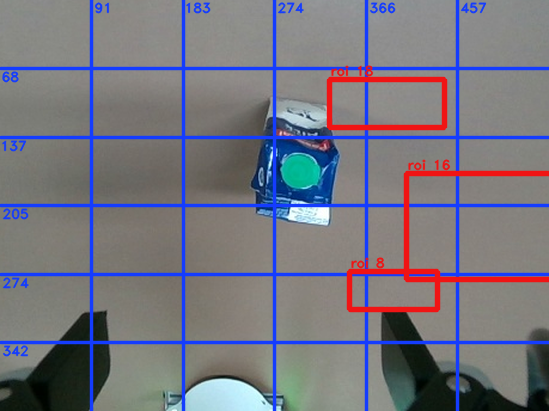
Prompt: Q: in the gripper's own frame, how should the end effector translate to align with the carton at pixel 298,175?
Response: Right: 1.3 inches, up: 0.3 inches

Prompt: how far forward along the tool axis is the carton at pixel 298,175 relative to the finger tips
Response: 9.9 inches

